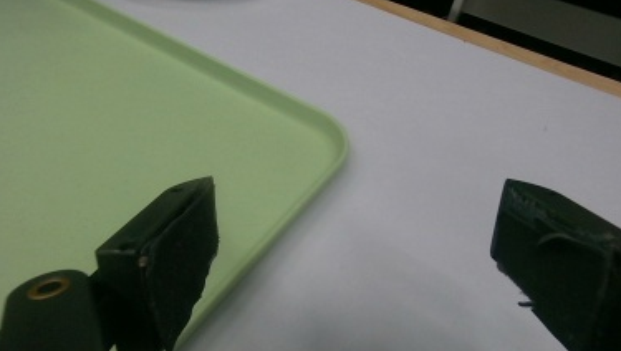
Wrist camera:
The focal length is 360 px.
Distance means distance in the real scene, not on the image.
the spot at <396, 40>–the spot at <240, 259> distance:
11.1 in
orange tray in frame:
Nope
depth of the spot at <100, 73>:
10.0 in
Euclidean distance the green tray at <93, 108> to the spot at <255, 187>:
4.7 in
